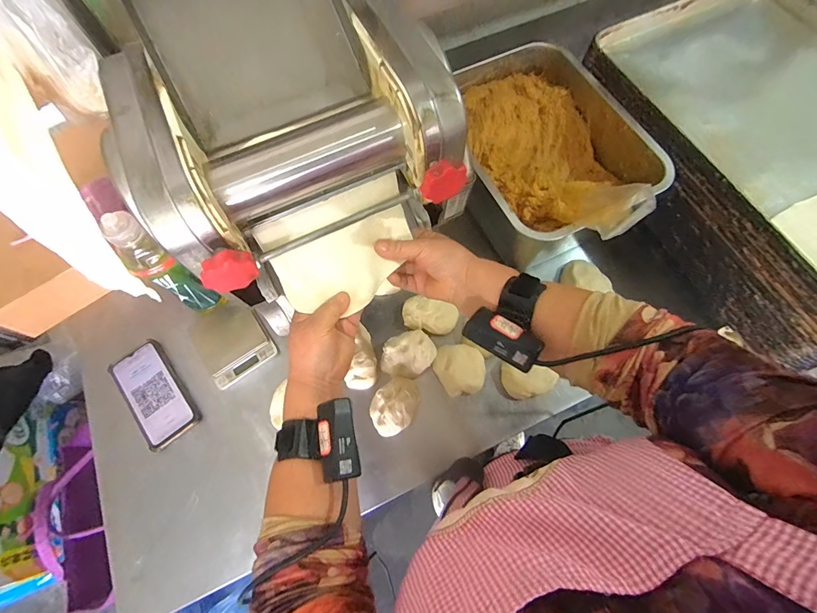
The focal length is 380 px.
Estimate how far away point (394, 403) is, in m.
0.532
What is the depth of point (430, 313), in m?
0.595
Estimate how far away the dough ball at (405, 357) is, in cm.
58.6
